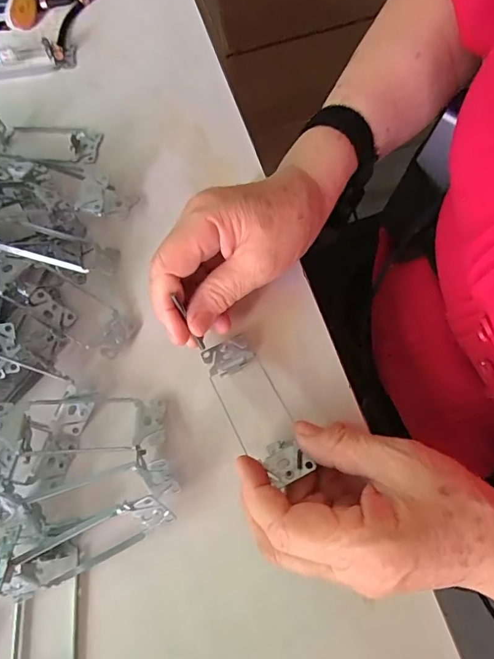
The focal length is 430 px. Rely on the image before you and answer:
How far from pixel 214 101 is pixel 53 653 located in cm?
44.6

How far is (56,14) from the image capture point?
449mm

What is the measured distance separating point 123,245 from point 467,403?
29.2cm

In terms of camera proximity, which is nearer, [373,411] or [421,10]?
[421,10]

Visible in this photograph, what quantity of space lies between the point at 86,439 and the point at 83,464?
16 millimetres

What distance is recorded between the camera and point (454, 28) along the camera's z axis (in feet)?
0.990

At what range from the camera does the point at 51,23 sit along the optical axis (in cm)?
45.0

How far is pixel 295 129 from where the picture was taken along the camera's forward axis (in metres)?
0.958

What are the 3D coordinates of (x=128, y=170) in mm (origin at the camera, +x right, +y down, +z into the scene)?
(-102, -137, 377)

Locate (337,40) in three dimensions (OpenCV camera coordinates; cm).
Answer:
(17.9, -57.2, 84.8)

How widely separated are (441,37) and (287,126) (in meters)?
0.694

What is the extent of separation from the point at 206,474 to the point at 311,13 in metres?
0.855

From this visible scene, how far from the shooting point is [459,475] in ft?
0.715

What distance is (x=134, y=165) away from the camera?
1.246 ft

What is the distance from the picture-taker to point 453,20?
0.984 ft

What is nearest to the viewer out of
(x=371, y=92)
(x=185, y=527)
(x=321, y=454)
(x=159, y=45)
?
(x=321, y=454)

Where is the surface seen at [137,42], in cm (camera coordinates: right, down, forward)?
(-11.1, -29.1, 44.2)

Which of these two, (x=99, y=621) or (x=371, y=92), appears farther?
(x=371, y=92)

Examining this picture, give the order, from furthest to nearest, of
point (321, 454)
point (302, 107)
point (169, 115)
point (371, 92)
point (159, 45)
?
point (302, 107) > point (159, 45) > point (169, 115) > point (371, 92) > point (321, 454)

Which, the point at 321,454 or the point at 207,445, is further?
the point at 207,445

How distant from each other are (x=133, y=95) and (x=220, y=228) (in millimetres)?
231

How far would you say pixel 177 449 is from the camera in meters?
0.293

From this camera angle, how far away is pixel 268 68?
2.812 feet
